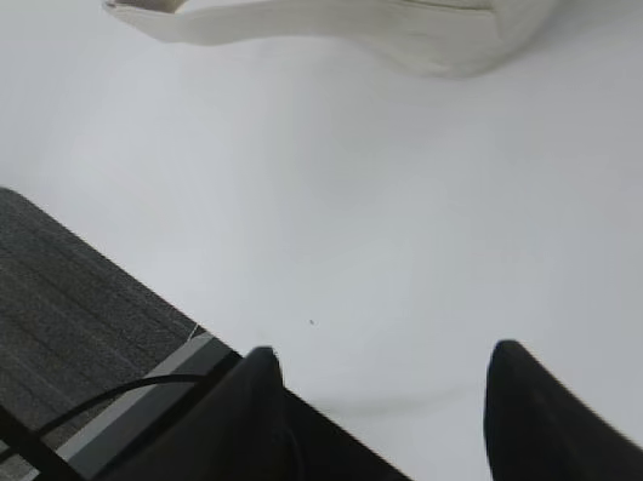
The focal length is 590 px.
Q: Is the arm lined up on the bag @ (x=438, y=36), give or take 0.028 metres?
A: nope
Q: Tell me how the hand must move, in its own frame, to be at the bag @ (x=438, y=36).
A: right by 0.025 metres, up by 0.058 metres, forward by 0.165 metres
